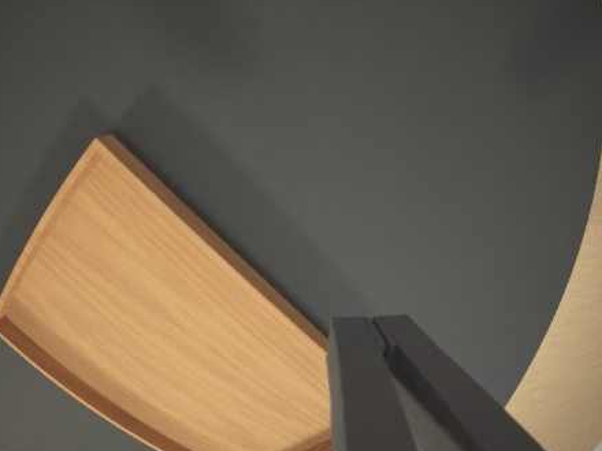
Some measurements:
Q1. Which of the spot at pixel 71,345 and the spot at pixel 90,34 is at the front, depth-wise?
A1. The spot at pixel 90,34.

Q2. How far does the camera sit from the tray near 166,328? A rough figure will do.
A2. ~7 in.

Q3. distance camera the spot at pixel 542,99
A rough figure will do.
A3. ~6 in.

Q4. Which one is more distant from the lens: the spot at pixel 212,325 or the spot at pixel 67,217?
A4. The spot at pixel 212,325.

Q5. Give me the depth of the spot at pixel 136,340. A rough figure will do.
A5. ~7 in.

